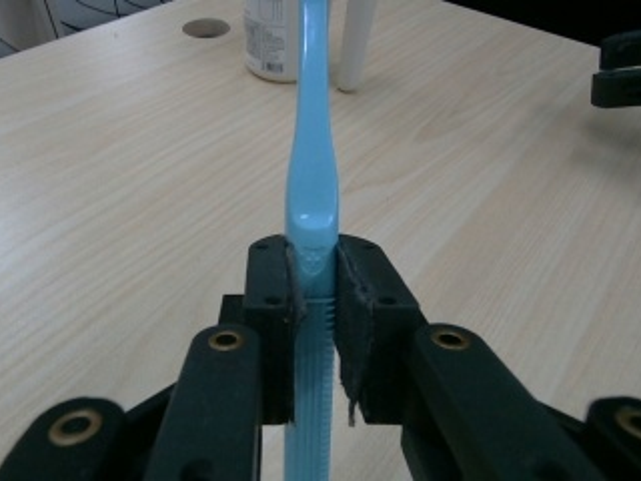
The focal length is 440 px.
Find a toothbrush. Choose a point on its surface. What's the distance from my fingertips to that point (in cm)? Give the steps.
Where the fingertips would meet: pixel (313, 269), depth ≈ 11.4 cm
Toothbrush: pixel (309, 339), depth ≈ 9.6 cm
Ahead = object depth − fingertip depth = 9.6 − 11.4 = -1.8 cm
Right of the fingertips ≈ -0.2 cm
Down from the fingertips ≈ 1.4 cm
Distance = √(ahead² + right² + down²) = √((-1.8)² + (-0.2)² + 1.4²) = 2.3 cm
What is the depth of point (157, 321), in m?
0.217
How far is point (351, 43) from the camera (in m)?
0.332
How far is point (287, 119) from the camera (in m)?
0.337
